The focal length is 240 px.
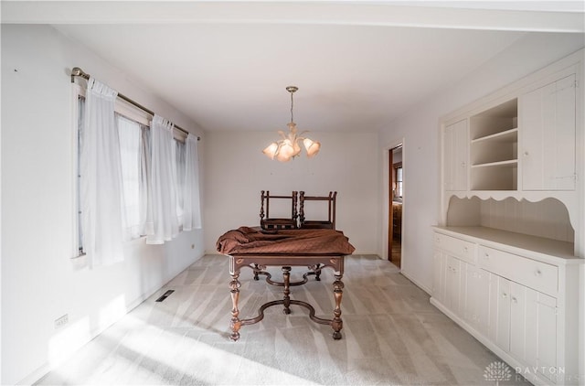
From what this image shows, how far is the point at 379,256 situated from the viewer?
501cm

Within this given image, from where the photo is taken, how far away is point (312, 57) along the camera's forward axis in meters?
2.24

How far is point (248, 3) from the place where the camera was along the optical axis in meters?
1.29

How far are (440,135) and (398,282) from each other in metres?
2.13

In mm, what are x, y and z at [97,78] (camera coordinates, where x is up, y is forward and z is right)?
(1066, 2258, -1814)

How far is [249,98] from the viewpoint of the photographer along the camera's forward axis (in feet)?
10.7

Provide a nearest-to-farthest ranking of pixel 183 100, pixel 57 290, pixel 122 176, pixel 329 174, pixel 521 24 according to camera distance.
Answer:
1. pixel 521 24
2. pixel 57 290
3. pixel 122 176
4. pixel 183 100
5. pixel 329 174

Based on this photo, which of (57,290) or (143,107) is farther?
(143,107)

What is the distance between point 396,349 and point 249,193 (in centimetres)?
391

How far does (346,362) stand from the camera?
1904mm

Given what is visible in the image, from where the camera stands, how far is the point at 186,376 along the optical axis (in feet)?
5.77

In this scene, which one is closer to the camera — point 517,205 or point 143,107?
point 517,205

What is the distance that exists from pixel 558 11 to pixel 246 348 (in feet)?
9.79

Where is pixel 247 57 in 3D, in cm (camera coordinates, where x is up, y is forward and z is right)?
(125, 225, -42)

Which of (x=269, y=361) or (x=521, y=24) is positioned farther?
(x=269, y=361)

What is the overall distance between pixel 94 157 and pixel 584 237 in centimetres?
365

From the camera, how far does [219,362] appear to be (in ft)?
6.26

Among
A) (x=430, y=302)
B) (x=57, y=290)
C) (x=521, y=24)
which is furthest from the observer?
(x=430, y=302)

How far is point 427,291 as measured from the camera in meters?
3.20

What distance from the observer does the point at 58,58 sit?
1.91 metres

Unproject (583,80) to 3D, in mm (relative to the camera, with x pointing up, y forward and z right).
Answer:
(716, 1541, 1847)

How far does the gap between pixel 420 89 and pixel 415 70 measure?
0.56 meters

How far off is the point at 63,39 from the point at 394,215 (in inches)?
270
